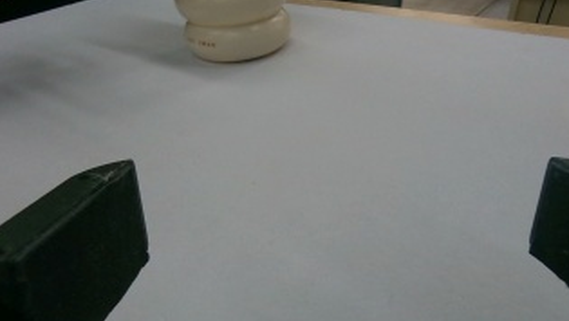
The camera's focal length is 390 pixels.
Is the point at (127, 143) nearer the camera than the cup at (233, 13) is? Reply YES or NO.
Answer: YES.
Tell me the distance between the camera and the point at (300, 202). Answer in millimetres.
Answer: 205
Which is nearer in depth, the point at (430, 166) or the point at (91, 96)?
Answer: point at (430, 166)
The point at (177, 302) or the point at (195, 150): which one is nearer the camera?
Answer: point at (177, 302)
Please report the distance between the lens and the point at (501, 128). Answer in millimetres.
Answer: 241
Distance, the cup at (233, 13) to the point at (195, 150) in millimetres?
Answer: 145
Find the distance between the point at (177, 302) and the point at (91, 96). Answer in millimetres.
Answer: 243
